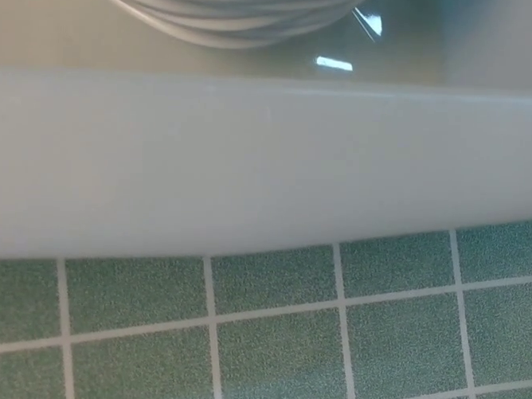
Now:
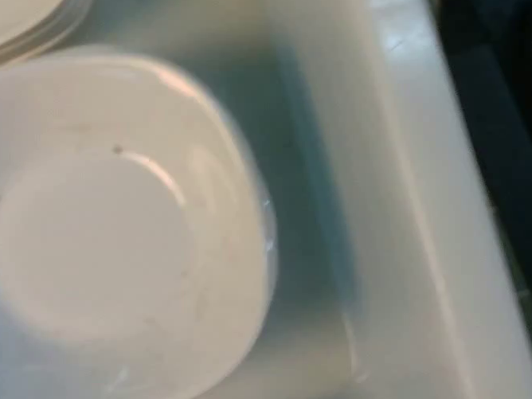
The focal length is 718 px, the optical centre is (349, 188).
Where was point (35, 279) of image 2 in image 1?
out of view
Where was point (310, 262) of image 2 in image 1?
out of view
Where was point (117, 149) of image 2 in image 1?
out of view
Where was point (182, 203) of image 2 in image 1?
out of view
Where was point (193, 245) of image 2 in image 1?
out of view
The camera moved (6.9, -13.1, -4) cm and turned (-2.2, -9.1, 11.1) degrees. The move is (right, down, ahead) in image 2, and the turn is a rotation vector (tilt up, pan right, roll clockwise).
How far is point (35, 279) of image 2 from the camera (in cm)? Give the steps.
In image 1: out of view, so can't triangulate
Depth ≈ 24.5 cm
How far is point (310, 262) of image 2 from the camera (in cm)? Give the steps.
In image 1: out of view, so can't triangulate
Depth ≈ 31.1 cm
